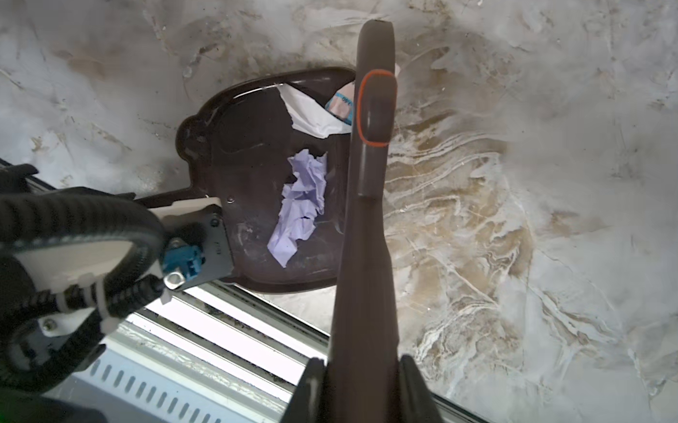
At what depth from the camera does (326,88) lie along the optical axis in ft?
0.847

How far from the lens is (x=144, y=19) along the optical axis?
26.4cm

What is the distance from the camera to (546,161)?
27.4 centimetres

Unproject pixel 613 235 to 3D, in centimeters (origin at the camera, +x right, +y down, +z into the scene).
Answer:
(25.3, 2.0, 28.5)

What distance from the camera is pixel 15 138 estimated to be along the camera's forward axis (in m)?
0.287

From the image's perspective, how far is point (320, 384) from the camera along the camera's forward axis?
3.36 inches

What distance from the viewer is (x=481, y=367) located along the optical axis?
1.032ft

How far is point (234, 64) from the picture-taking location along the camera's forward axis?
0.268 meters

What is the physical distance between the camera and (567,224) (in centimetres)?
28.5

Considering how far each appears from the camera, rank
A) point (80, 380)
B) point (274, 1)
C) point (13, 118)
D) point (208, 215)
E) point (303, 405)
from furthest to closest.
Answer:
1. point (80, 380)
2. point (13, 118)
3. point (274, 1)
4. point (208, 215)
5. point (303, 405)

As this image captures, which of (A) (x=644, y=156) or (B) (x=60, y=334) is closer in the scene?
(B) (x=60, y=334)

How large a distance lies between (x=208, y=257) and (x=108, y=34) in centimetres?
21.8

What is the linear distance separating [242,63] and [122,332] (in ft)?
0.817

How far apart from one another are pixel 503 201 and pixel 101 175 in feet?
1.149

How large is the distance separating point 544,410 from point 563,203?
0.196 meters

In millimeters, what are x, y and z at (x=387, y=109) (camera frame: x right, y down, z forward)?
(21, -41, 136)

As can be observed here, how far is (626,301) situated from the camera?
297 millimetres

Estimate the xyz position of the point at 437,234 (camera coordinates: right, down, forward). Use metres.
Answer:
(0.090, 0.019, 0.290)

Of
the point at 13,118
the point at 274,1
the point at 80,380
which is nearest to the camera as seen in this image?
the point at 274,1

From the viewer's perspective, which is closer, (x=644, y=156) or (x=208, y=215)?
(x=208, y=215)

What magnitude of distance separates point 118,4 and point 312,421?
322 millimetres

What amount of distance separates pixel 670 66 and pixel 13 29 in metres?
0.546
